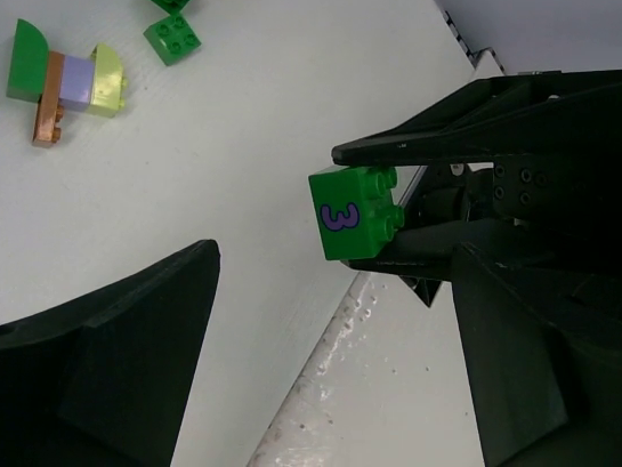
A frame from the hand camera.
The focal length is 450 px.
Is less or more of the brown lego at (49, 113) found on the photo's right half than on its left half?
Less

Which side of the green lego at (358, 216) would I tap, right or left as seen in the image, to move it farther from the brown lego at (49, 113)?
Left

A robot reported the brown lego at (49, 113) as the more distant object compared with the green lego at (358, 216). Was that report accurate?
Yes

